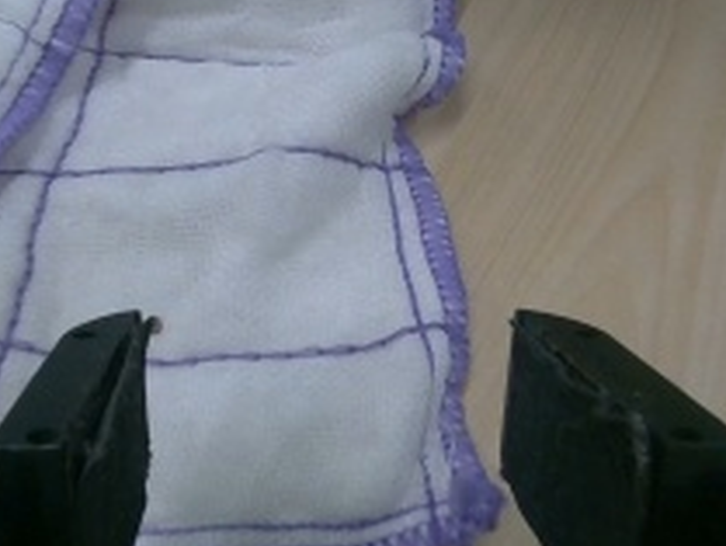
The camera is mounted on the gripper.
**So how far away from us is the spot at 112,71 in this picture in cm? Digits only.**
18.0

**What's the distance to the spot at 693,370 from the camera position in cm? Digits only.**
15.9

**What depth would a depth sensor at the camera report for the spot at 519,457 in cm? Digits only.**
9.8

**Range to the spot at 307,144 in cm? Digits only.**
17.5

**For this image, determine the depth of the spot at 345,262. I need it in cm. Digits only.**
16.0

**Now find how far the spot at 693,370 is from the spot at 112,71. I need it in cm. Digits only.**
14.5

